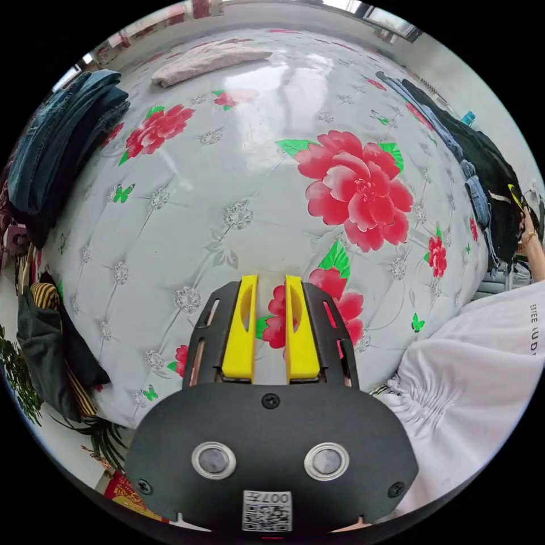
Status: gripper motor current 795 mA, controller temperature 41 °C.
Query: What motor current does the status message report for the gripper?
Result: 795 mA
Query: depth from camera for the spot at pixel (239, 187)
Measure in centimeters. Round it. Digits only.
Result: 18
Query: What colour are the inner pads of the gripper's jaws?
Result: The inner pads of the gripper's jaws are yellow.
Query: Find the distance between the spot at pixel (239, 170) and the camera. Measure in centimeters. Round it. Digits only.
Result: 18
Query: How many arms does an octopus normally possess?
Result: Eight arms
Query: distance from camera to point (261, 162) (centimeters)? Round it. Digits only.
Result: 18
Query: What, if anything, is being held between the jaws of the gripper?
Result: Nothing; the jaws are empty.
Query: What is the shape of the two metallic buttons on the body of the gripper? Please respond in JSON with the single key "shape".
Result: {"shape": "round"}
